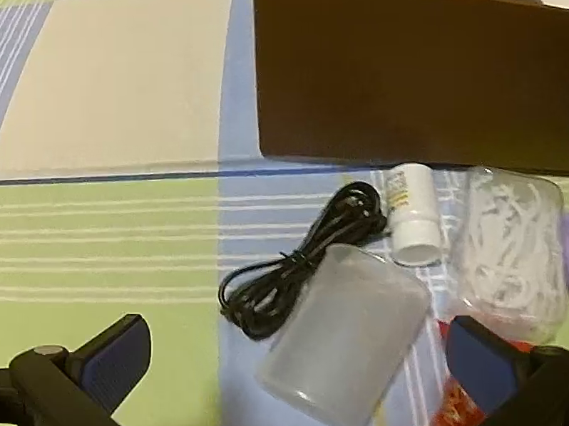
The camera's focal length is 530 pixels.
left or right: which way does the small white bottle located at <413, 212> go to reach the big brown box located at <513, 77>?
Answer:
Right.
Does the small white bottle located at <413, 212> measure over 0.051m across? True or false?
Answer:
False.
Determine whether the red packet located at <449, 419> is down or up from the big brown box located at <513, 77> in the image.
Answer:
Down.
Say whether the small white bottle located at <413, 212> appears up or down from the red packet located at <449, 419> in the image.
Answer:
Up.
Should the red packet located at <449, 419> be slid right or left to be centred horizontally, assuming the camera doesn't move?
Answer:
Left.
